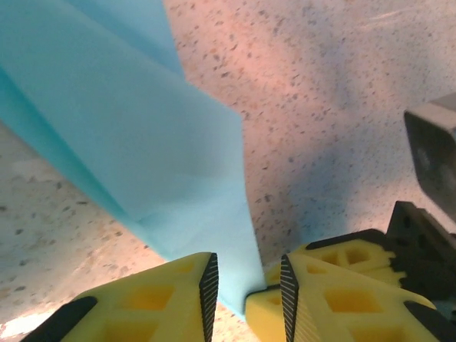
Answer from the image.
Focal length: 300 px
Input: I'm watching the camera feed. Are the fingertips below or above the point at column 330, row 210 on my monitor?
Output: Below.
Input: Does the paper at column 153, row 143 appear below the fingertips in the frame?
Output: No.
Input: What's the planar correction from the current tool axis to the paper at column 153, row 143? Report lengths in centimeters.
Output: Left 3.7 cm, then up 2.6 cm.
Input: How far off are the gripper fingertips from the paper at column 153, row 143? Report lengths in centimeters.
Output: 5.8 cm.
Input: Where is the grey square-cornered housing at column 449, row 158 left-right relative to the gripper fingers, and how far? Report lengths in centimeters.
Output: Right 6.9 cm.
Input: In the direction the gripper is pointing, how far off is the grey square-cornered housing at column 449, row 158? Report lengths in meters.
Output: 0.025 m.
